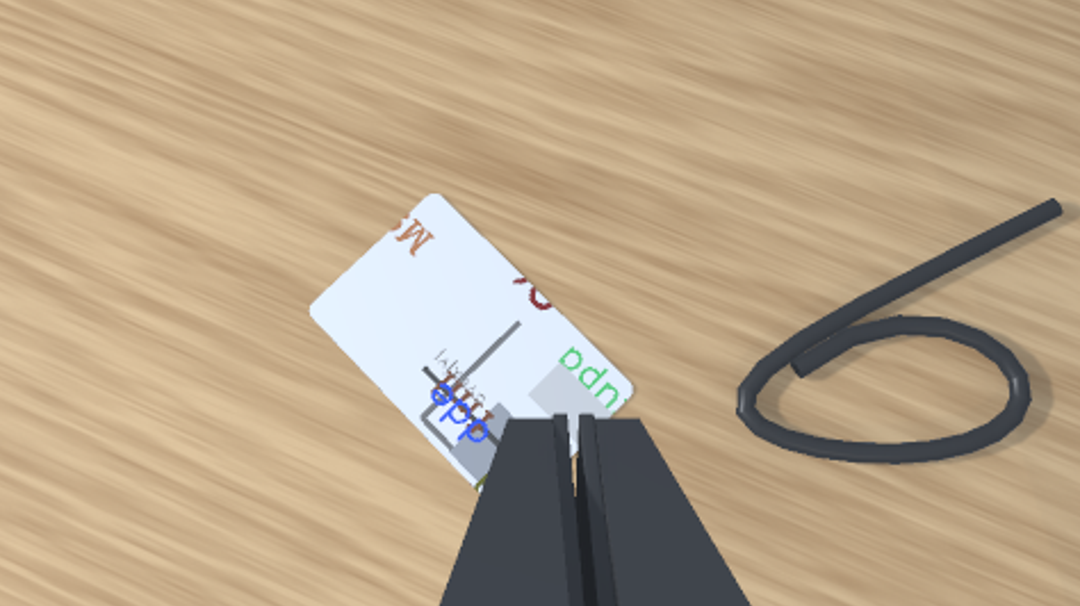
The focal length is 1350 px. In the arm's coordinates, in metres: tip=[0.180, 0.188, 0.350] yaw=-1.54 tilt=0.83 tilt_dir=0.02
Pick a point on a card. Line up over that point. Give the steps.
Card: pixel (463, 338)
Going straight down, the gripper lands at: (502, 567)
Error right in the image ≈ -0.011 m
Error up in the image ≈ 0.065 m
Image right, in the arm's axes = (cos(yaw), sin(yaw)) = (cos(-1.54), sin(-1.54)) = (0.031, -1.000)
Image up, in the arm's axes = (-sin(yaw), cos(yaw)) = (1.000, 0.031)
Move = error right × image right + error up × image up = -0.011 × (0.031, -1.000) + 0.065 × (1.000, 0.031) = (0.065, 0.013) m
Target = tip + move = (0.180, 0.188) + (0.065, 0.013) = (0.245, 0.201) m
Length of the move = √(0.065² + 0.013²) = 0.066 m
Lined up before the move (within 0.02 m)? 0.066 ≥ 0.02, so no
